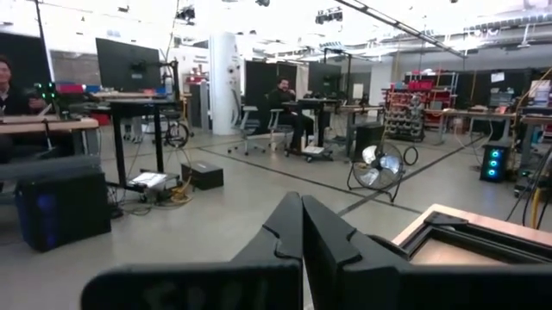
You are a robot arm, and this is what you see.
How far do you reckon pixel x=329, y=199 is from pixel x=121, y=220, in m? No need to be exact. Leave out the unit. 1.92
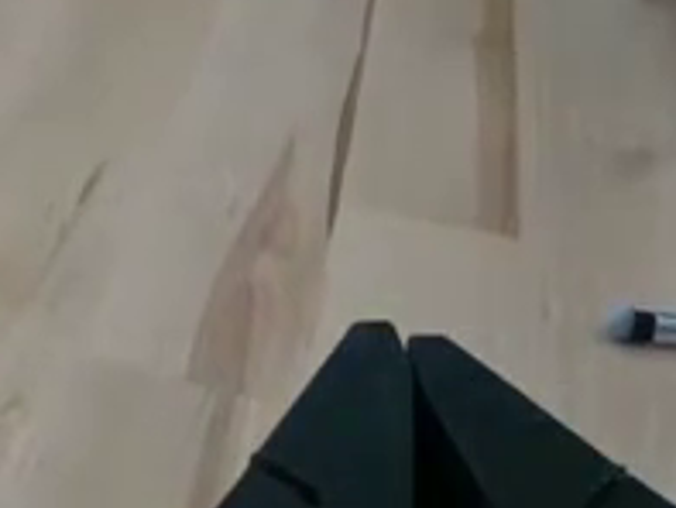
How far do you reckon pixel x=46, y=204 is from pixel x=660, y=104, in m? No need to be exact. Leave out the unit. 0.18
